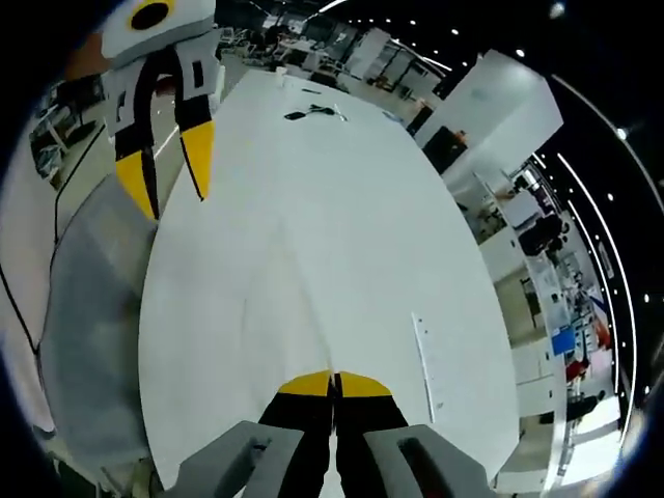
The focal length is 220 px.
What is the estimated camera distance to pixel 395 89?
4339 millimetres

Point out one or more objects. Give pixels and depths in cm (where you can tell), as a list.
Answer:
- tabletop (352, 198): 61.3 cm
- thin strip (421, 356): 46.2 cm
- clear plastic zip bag (294, 303)

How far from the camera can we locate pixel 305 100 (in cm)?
89.0

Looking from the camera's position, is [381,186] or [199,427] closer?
[199,427]

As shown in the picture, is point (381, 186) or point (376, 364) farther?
point (381, 186)

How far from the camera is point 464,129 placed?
1958 mm

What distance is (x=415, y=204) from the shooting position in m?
0.773

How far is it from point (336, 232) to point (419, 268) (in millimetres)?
269

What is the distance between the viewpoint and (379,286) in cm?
50.2

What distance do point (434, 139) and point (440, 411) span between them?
2814 millimetres

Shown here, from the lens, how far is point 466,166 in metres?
2.096

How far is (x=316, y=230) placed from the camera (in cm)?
49.8

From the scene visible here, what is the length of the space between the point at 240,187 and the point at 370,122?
0.993 meters

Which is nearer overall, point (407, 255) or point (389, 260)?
point (389, 260)

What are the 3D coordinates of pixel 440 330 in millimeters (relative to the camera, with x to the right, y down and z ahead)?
(290, 175, 527)

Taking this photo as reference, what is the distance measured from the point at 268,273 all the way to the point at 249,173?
279 mm

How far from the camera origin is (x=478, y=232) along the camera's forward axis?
230.2cm

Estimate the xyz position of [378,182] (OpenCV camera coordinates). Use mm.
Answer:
(160, -299, 728)
